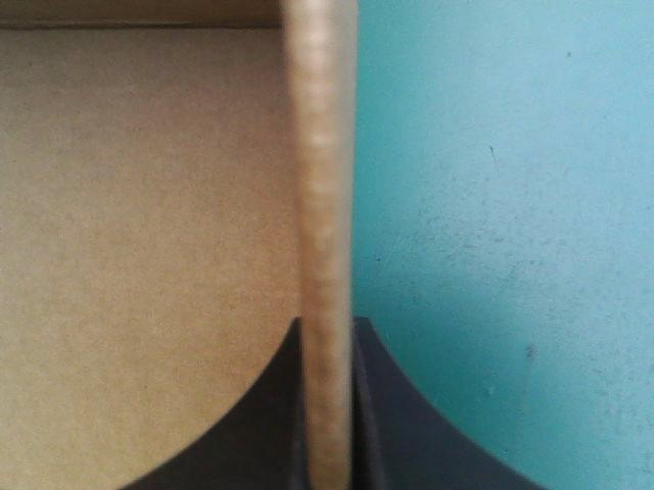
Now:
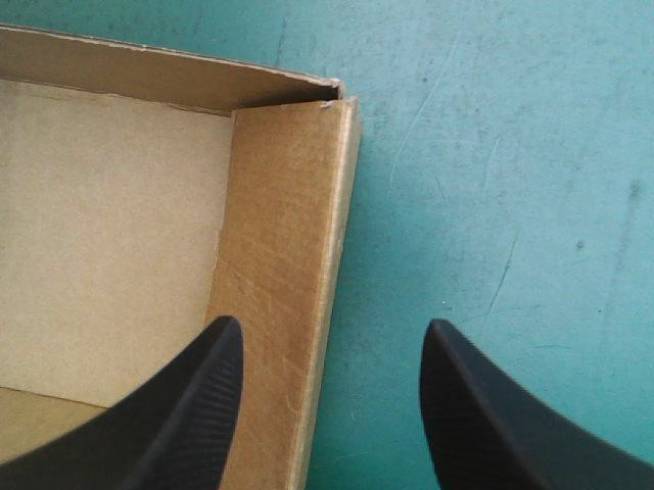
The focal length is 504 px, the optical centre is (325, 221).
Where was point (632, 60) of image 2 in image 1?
[520, 255]
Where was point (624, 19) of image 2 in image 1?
[514, 227]
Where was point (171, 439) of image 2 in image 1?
on the gripper
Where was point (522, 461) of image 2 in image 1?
on the gripper
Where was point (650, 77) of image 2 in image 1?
[535, 267]
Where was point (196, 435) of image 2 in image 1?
on the gripper
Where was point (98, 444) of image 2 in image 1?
on the gripper
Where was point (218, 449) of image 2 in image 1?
on the gripper
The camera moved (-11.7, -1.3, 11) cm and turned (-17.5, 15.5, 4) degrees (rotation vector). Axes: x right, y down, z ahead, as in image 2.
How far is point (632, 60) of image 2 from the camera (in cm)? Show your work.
Same point in image 1: (520, 255)
Lens distortion: small
Without the rotation = (520, 255) rotated by (17.5, -15.5, -4) degrees = (374, 92)
Parallax in x = 374 - 632 = -258 px
Pixels from centre = 374 - 325 = 49 px
Depth = (focal length · move right - pixels from centre · move ahead) / parallax = (504 · (-11.7) - 49 · 11) / (-258) = (-5896.8 - 539) / (-258) = -6435.8 / (-258) = 24.9 cm
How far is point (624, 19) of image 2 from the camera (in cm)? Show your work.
Same point in image 1: (514, 227)
Lens distortion: small
Without the rotation = (514, 227) rotated by (17.5, -15.5, -4) degrees = (368, 64)
Parallax in x = 368 - 624 = -256 px
Pixels from centre = 368 - 325 = 43 px
Depth = (focal length · move right - pixels from centre · move ahead) / parallax = (504 · (-11.7) - 43 · 11) / (-256) = (-5896.8 - 473) / (-256) = -6369.8 / (-256) = 24.9 cm
